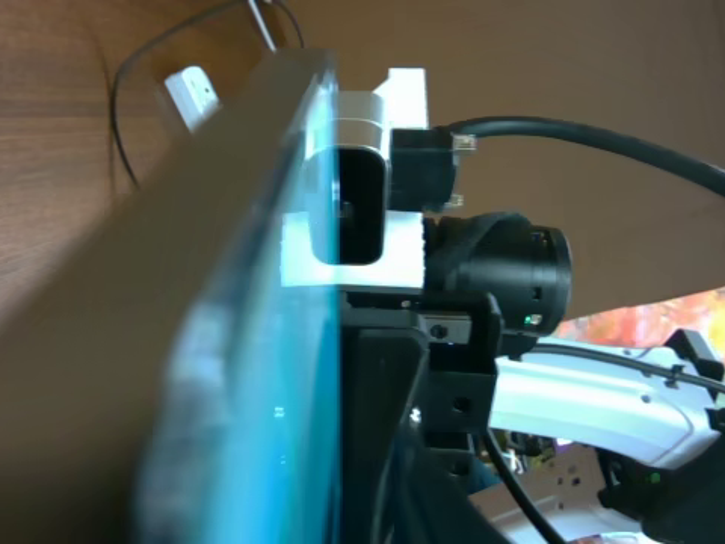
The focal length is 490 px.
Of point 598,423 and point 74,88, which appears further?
point 74,88

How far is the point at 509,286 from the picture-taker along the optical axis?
223 mm

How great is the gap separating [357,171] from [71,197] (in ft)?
1.097

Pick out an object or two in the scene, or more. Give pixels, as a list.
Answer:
- phone [293,377]

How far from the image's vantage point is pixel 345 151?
4.41 inches

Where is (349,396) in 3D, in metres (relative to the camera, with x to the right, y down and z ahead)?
(-0.003, 0.031, 0.122)

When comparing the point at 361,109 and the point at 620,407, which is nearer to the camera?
the point at 361,109

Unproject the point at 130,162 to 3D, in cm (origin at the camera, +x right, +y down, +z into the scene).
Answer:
(-20.9, -9.9, 43.3)

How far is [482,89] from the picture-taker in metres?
0.807

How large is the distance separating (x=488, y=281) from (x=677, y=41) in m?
0.735

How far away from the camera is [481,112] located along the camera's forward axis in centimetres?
82.0

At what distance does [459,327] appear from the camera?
0.528ft

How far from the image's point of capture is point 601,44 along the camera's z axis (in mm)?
750

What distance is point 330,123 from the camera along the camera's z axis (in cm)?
11.2

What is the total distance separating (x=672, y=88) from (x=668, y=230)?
0.223 meters

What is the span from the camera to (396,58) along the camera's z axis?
81.9 cm

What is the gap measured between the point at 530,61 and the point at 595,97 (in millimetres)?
116

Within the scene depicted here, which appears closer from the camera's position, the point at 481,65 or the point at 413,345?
the point at 413,345
